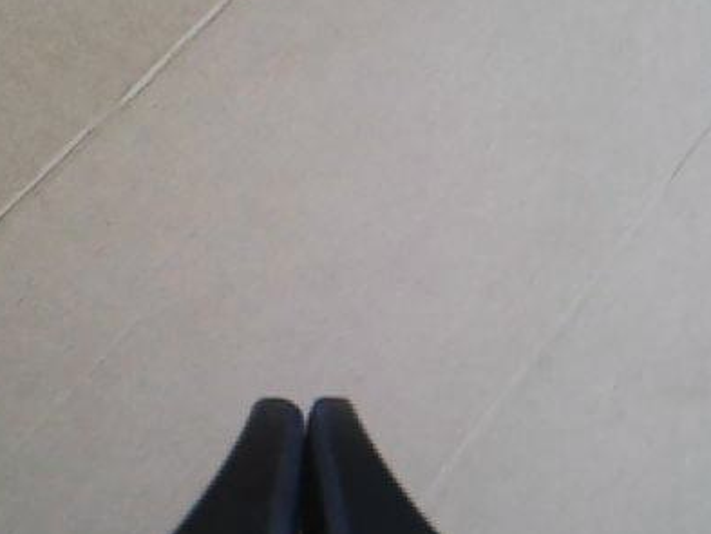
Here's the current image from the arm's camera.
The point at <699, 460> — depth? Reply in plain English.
From the lens, the point at <699, 460> is about 319 millimetres away.

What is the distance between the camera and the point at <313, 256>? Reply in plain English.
The camera is separated from the point at <313, 256> by 332 millimetres.

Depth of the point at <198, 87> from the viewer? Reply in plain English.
In this image, the depth of the point at <198, 87> is roughly 349 millimetres.

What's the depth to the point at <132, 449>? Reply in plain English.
Measured from the camera, the point at <132, 449> is 308 millimetres away.

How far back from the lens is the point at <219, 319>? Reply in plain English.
The camera sees the point at <219, 319> at a depth of 323 millimetres.

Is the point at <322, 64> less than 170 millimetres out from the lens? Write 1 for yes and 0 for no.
0

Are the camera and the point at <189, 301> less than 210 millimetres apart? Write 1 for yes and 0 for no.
0

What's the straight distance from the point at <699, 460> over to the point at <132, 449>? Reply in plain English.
The distance separating the point at <699, 460> and the point at <132, 449> is roughly 194 millimetres.

